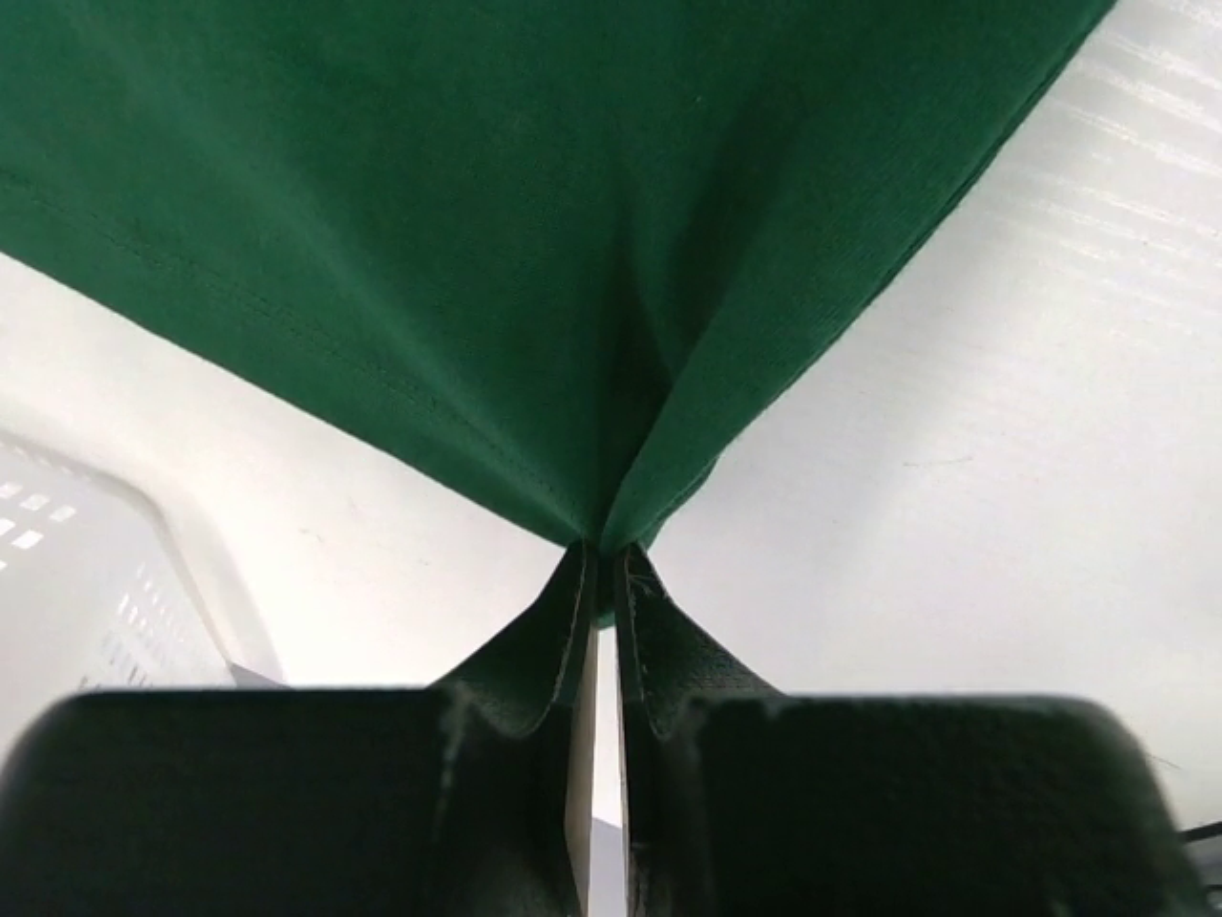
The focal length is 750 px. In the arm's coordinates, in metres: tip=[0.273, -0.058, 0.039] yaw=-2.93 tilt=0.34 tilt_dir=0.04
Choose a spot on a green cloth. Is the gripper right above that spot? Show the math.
Green cloth: pixel (531, 239)
Spot straight below the gripper: (616, 532)
Error right in the picture ~ -0.023 m
Error up in the picture ~ 0.051 m
Picture right, in the arm's axes = (cos(yaw), sin(yaw)) = (cos(-2.93), sin(-2.93)) = (-0.978, -0.210)
Picture up, in the arm's axes = (-sin(yaw), cos(yaw)) = (0.210, -0.978)
Move = error right * picture right + error up * picture up = -0.023 * (-0.978, -0.210) + 0.051 * (0.210, -0.978) = (0.033, -0.045) m
New position = tip + move = (0.273, -0.058) + (0.033, -0.045) = (0.306, -0.103) m
Distance to move = sqrt(0.033**2 + (-0.045)**2) = 0.056 m
Lined up (within 0.02 m)? 0.056 >= 0.02, so no
